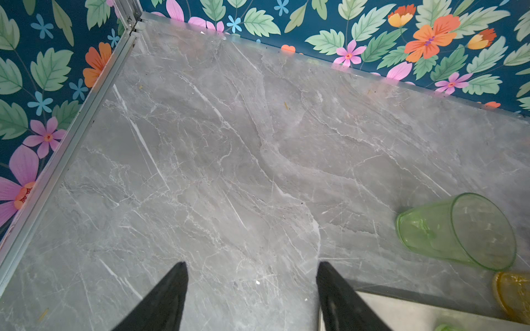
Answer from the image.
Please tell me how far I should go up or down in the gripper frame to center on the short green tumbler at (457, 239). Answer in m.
Down 0.076 metres.
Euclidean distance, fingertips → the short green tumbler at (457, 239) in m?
Approximately 0.261 metres.
